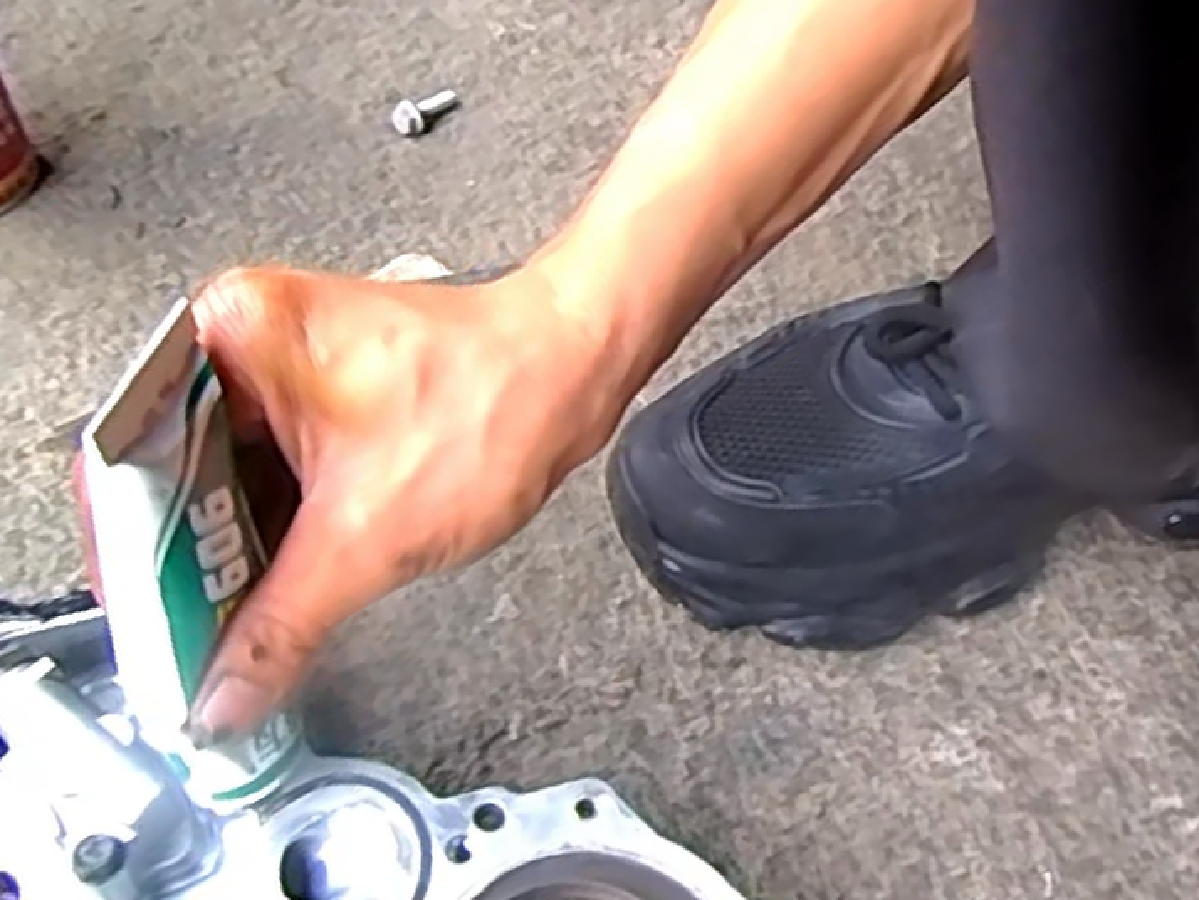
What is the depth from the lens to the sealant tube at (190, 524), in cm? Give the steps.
Edges: (161, 321), (239, 808)
Physical span across the line of sight ~ 10.6 cm
Span in the image = sqrt((239 - 161)**2 + (808 - 321)**2) = 493 px
Focal length ~ 1150 px
Distance = focal length * physical span / span in the image = 1150 * 10.6 / 493 = 24.7 cm
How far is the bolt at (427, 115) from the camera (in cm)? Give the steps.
Edges: (390, 120), (459, 103)
Physical span across the line of sight ~ 3.4 cm
Span in the image = sqrt((459 - 390)**2 + (120 - 103)**2) = 71 px
Distance = focal length * physical span / span in the image = 1150 * 3.4 / 71 = 55.1 cm
